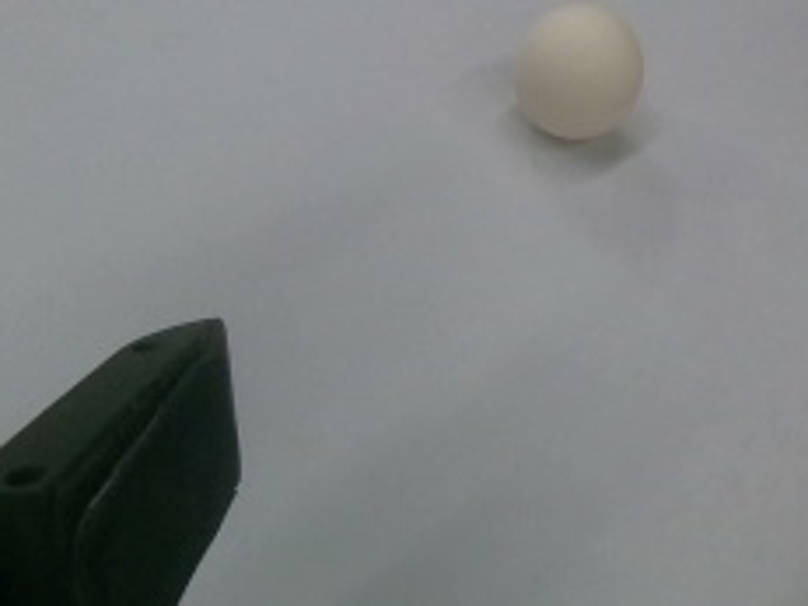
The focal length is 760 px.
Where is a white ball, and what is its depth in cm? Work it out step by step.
Pixel: (582, 54)
Opposite edges: (580, 5), (580, 138)
Span in the image = 138 - 5 = 133 px
True span ≈ 3.8 cm
Depth = focal length * true span / span in the image = 760 * 3.8 / 133 = 21.7 cm
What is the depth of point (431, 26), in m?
0.271
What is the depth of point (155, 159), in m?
0.217
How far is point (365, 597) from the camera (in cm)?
15.3
